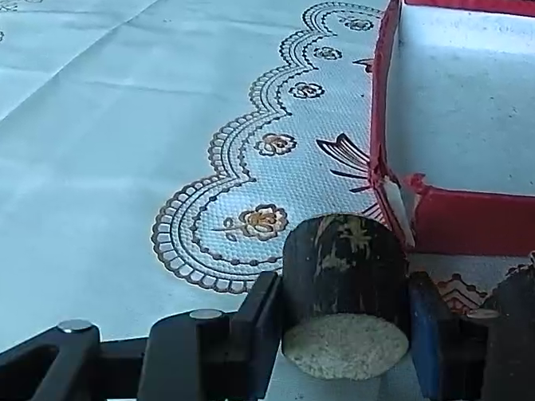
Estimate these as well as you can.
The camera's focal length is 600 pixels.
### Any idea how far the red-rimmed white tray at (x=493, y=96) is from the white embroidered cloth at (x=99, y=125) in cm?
19.7

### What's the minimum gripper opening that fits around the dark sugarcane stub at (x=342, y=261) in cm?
2.8

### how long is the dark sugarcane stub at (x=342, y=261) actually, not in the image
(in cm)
4.0

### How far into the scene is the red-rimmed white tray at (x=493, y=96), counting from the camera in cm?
30.4

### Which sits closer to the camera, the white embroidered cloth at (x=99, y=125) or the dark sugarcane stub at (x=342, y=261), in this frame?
dark sugarcane stub

